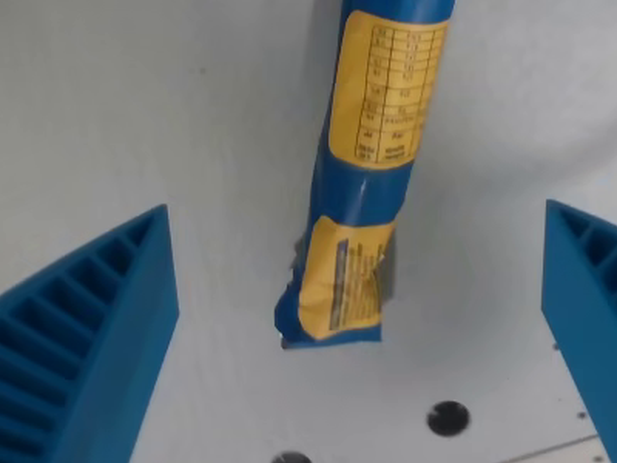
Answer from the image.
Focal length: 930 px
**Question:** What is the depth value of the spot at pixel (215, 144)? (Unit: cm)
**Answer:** Roughly 33.5 cm.

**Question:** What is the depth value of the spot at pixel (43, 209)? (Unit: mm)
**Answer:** 348 mm or so.

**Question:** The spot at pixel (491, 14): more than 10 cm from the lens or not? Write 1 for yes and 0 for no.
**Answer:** 1

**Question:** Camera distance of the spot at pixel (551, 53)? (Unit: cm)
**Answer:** It's roughly 31.7 cm from the lens.

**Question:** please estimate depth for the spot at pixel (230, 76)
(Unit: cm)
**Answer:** Depth: 32.3 cm.

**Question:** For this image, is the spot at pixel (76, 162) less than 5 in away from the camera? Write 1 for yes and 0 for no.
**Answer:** 0

